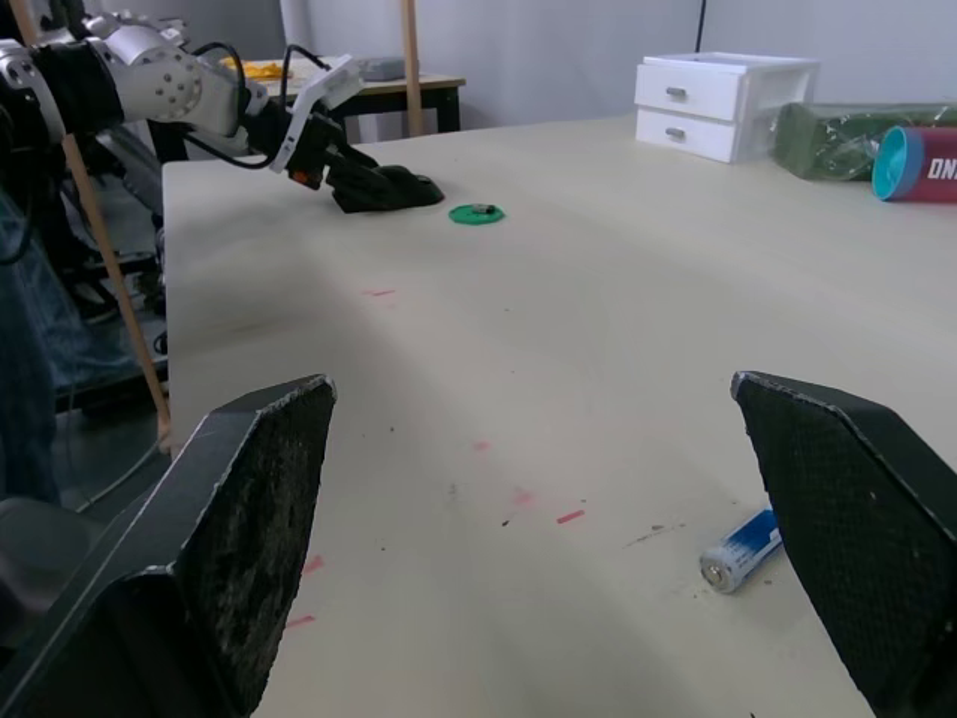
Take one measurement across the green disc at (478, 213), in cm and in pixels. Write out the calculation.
Physical span ~ 5.0 cm
Edges: (450, 217), (503, 211)
Span in the image = sqrt((503 - 450)**2 + (217 - 211)**2) = 53 px
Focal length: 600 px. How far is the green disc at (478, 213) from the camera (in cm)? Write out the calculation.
Depth = focal length * physical span / span in the image = 600 * 5.0 / 53 = 56.6 cm
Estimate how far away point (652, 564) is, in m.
0.204
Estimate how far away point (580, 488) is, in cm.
23.8
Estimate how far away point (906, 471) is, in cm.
6.5
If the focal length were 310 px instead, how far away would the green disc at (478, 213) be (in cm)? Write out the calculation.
Depth = focal length * physical span / span in the image = 310 * 5.0 / 53 = 29.2 cm
